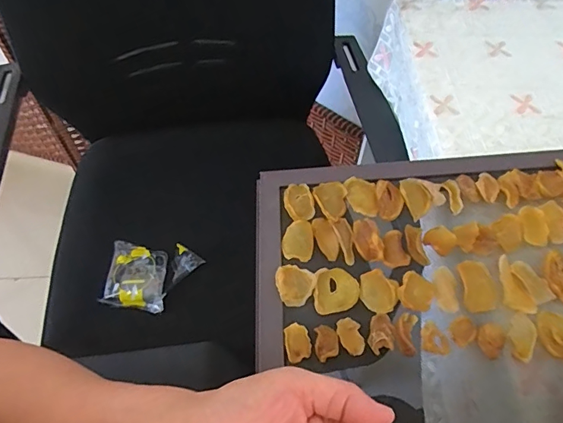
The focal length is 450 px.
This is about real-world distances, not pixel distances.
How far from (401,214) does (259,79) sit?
0.589 m

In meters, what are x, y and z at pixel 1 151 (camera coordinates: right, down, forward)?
(-0.354, -0.075, 0.571)

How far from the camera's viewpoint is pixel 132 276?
615 millimetres

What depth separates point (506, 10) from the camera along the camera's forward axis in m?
0.541

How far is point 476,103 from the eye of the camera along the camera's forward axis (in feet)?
1.493

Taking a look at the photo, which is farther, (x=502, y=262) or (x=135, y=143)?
(x=135, y=143)

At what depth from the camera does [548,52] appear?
497mm

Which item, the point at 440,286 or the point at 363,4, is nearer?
the point at 440,286

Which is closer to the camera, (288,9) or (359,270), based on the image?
(359,270)

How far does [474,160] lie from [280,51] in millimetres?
568

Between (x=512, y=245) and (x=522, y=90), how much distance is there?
8.00 inches

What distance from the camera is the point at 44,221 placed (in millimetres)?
1348

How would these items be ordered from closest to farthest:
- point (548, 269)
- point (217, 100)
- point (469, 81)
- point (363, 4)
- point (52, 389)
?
point (52, 389) → point (548, 269) → point (469, 81) → point (363, 4) → point (217, 100)

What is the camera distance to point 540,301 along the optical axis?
0.326 m

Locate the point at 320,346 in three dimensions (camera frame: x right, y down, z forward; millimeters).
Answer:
(27, 94, 314)

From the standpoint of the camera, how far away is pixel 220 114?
0.884 m

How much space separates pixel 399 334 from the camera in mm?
318

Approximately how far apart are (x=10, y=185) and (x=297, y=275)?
1.262 m

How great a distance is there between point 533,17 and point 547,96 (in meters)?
0.135

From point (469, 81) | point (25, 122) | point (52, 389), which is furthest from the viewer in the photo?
point (25, 122)

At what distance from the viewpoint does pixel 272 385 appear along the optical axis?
252 mm

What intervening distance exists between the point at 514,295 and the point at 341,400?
163 millimetres

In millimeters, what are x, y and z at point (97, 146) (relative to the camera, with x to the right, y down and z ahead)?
(-333, -118, 817)
